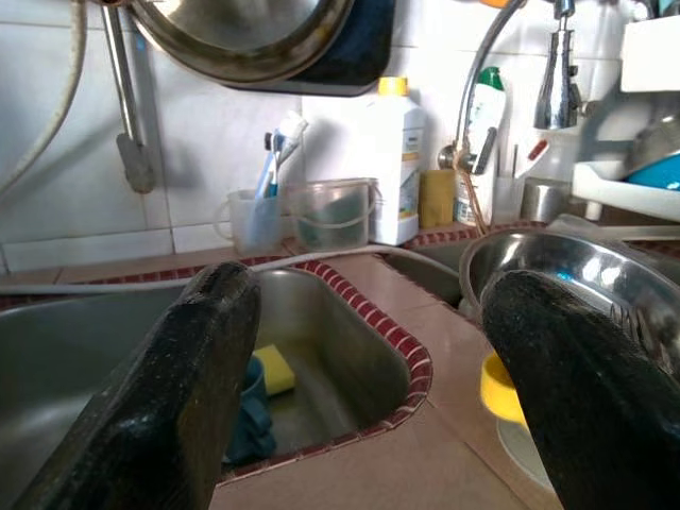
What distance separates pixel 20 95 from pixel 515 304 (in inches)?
22.63

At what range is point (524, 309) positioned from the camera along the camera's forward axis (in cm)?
8.7

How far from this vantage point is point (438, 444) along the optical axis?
258mm

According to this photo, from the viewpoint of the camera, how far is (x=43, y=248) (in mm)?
522

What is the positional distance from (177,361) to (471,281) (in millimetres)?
218

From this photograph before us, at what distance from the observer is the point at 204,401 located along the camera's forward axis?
0.065m

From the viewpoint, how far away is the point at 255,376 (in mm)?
448

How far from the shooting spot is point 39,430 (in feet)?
1.524

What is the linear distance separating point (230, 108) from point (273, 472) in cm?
46.5

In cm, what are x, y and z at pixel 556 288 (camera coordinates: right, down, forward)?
(4.4, 0.7, 8.7)

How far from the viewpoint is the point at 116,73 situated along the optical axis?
0.474 metres

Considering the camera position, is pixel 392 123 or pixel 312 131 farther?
pixel 312 131

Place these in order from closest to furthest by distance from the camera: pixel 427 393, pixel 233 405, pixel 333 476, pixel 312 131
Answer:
pixel 233 405
pixel 333 476
pixel 427 393
pixel 312 131

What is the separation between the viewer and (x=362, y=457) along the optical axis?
24.8cm

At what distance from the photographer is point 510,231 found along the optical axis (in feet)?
0.998

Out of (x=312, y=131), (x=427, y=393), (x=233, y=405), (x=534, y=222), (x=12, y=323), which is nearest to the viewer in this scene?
(x=233, y=405)

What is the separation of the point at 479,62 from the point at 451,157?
148mm

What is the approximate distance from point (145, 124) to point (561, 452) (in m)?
0.569

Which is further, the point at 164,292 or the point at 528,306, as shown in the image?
the point at 164,292

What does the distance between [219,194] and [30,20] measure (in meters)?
0.271

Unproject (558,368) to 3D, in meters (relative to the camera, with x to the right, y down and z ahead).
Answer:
(0.038, 0.020, 0.073)

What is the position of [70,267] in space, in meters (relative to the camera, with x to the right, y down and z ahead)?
(-0.340, 0.017, 0.531)

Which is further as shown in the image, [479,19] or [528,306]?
[479,19]
